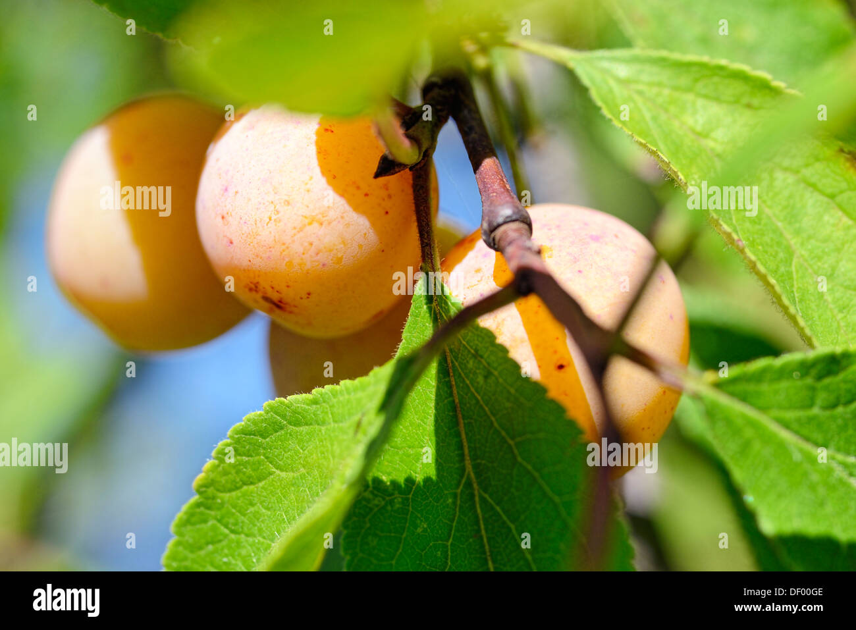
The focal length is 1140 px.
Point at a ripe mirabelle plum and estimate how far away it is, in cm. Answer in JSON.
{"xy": [139, 227], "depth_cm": 14.1}
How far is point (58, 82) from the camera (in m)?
0.181
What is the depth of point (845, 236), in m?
0.117
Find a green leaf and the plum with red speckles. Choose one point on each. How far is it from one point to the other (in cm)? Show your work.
Green leaf: at (342, 442), depth ≈ 10.1 cm
Plum with red speckles: at (602, 298), depth ≈ 10.8 cm
Gap across the image ≈ 2.7 cm
Depth gap = 10.8 - 10.1 = 0.7 cm
Total distance = √(gap across the image² + depth gap²) = √(2.7² + 0.7²) = 2.8 cm
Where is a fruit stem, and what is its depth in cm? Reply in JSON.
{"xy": [500, 113], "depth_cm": 14.9}
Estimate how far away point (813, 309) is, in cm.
11.3
